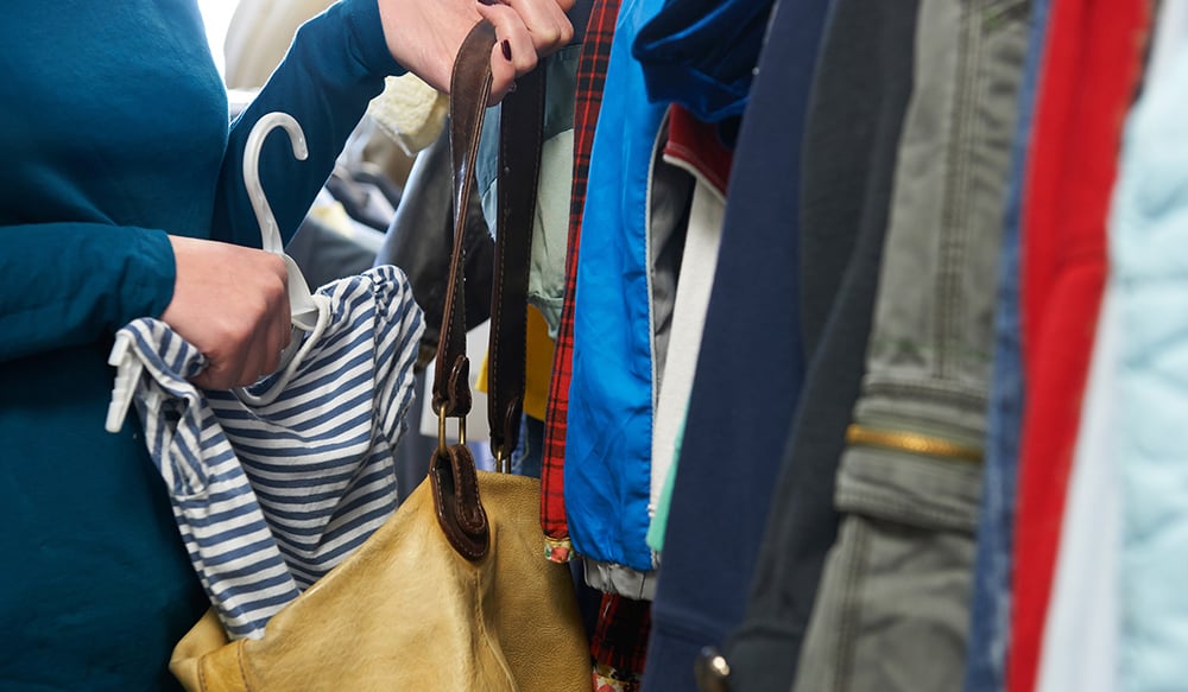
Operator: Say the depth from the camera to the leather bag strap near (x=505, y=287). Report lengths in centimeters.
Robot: I'd say 99.5 centimeters.
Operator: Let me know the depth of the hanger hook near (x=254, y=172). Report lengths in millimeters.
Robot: 916 millimeters or so.
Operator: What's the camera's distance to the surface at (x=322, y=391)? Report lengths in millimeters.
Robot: Looks like 921 millimeters.
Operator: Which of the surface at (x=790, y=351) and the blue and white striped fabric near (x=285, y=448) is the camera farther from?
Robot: The blue and white striped fabric near (x=285, y=448), it's more distant.
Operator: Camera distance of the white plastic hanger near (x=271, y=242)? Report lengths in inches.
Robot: The white plastic hanger near (x=271, y=242) sits about 36.3 inches away.
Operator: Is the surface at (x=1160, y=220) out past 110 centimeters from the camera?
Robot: No.
